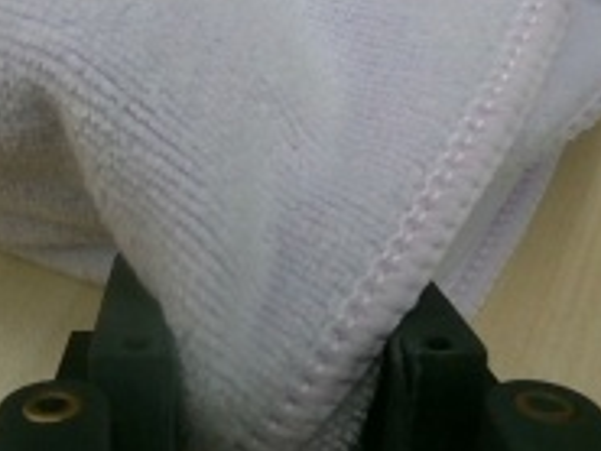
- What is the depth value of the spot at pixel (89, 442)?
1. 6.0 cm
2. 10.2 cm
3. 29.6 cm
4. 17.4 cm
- 1. 6.0 cm
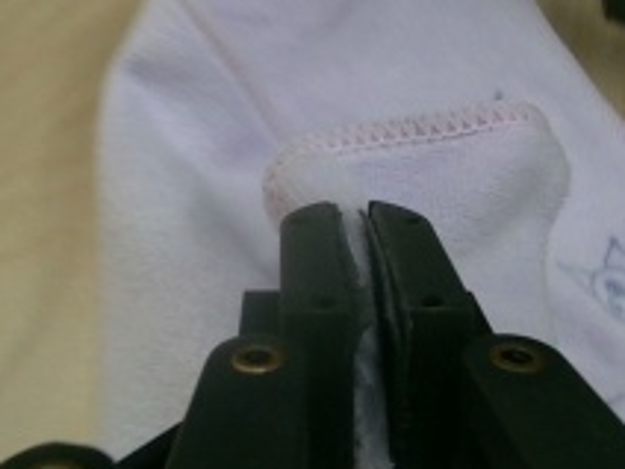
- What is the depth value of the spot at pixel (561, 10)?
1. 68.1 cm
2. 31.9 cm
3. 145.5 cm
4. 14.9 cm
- 2. 31.9 cm
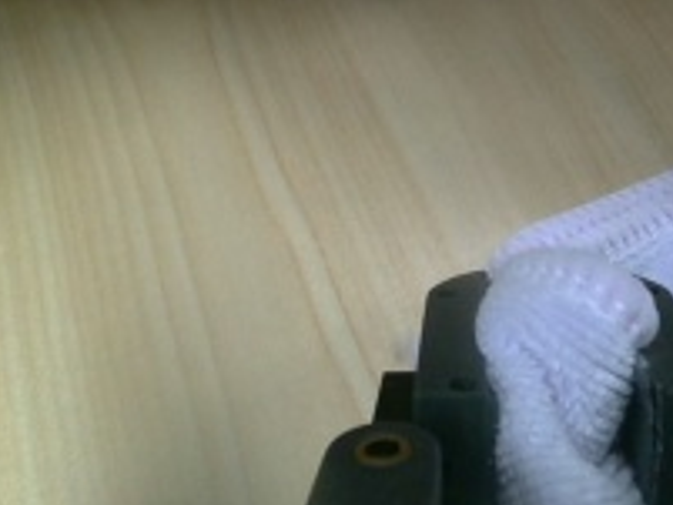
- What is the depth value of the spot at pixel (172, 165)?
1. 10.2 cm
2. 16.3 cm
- 2. 16.3 cm
